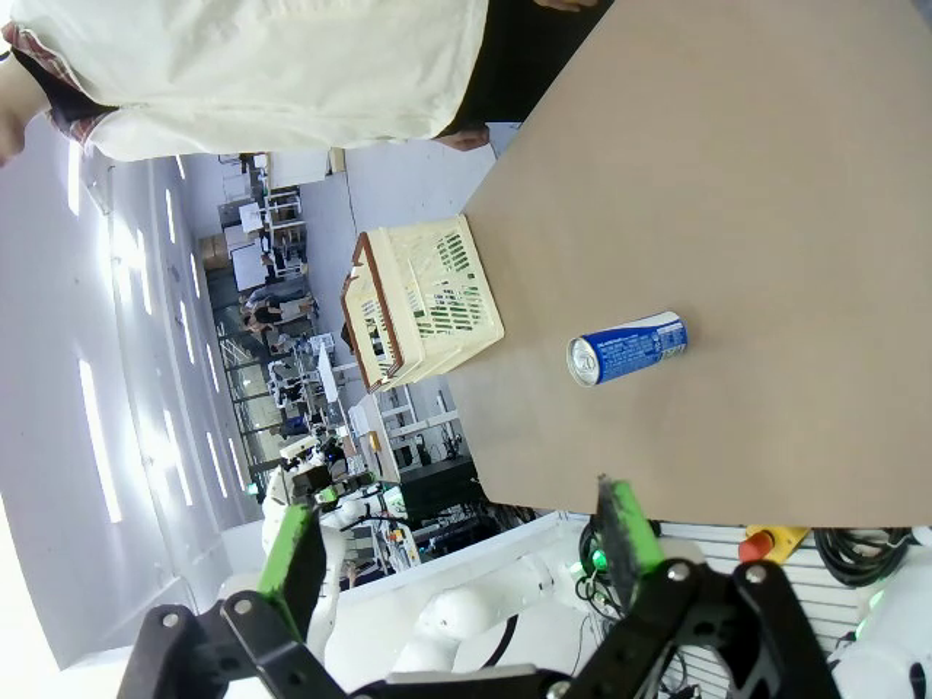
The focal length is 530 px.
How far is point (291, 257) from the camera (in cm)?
554.5
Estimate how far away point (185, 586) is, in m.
3.56
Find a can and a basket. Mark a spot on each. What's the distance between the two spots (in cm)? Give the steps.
Can: pixel (603, 356), depth ≈ 52.4 cm
Basket: pixel (418, 305), depth ≈ 91.0 cm
Gap across the image ≈ 24.0 cm
Depth gap = 91.0 − 52.4 = 38.6 cm
Straight-line distance = √(gap across the image² + depth gap²) = √(24.0² + 38.6²) = 45.5 cm
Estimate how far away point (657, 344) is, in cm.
54.1
